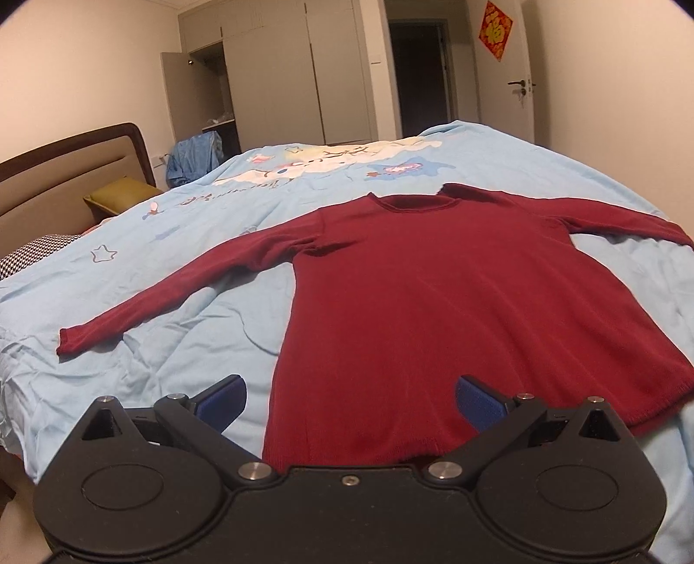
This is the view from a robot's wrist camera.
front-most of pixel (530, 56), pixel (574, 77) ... Pixel (574, 77)
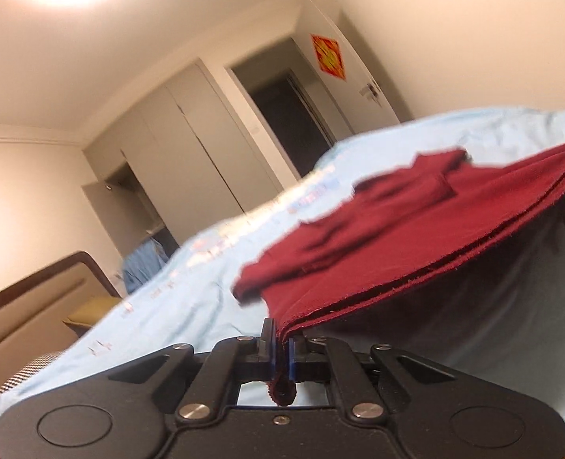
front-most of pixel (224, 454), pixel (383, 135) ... Pixel (224, 454)
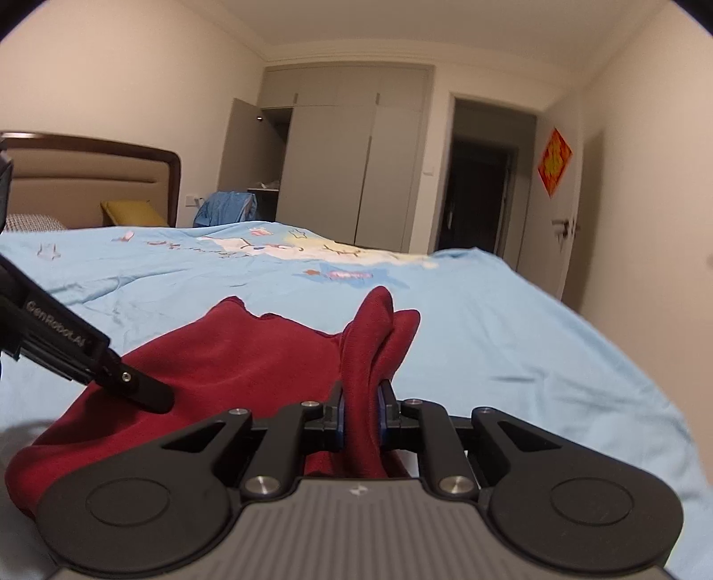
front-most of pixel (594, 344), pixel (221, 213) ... Pixel (594, 344)
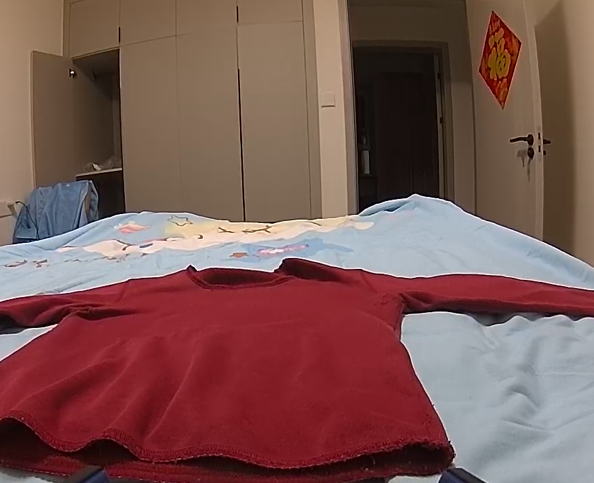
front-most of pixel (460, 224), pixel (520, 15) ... Pixel (460, 224)
